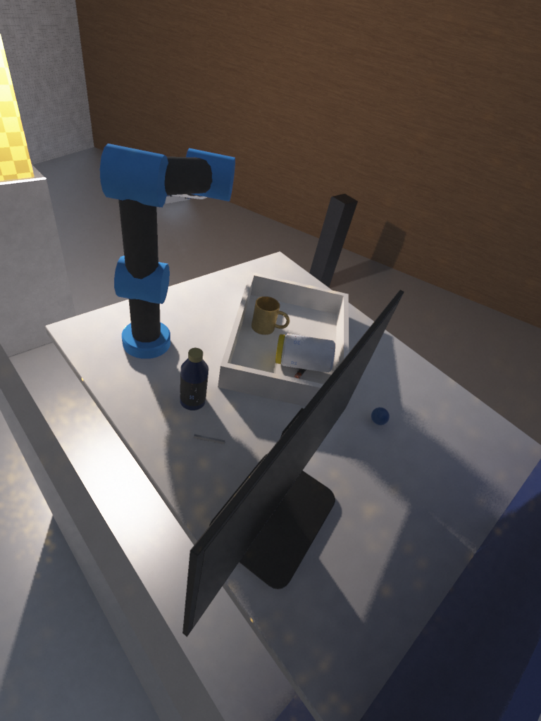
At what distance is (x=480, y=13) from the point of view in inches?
88.93

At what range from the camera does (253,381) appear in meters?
0.921

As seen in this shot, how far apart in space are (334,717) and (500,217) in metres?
3.096

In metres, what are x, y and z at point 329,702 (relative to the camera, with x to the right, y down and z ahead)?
(0.085, 0.496, 0.579)

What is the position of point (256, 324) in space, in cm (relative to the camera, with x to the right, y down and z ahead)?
(-3.8, -9.7, 109.2)

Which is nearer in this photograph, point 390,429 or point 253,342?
point 390,429

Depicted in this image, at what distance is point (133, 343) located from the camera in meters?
0.955

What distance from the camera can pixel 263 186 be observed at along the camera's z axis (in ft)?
11.376

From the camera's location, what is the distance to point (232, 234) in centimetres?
330.3

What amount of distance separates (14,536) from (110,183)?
141.0 cm

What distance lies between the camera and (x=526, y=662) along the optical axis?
1.090 feet

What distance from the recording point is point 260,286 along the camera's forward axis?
120.2 centimetres

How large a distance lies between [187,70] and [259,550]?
12.057 ft

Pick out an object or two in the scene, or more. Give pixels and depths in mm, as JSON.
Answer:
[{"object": "ball", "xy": [380, 416], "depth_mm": 931}, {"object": "monitor", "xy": [268, 486], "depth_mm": 455}]

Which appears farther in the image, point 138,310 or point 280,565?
point 138,310

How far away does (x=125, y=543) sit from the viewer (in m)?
1.524

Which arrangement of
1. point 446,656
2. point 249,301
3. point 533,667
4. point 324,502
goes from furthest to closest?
point 249,301 → point 324,502 → point 446,656 → point 533,667

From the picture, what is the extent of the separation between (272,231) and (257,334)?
2.572m
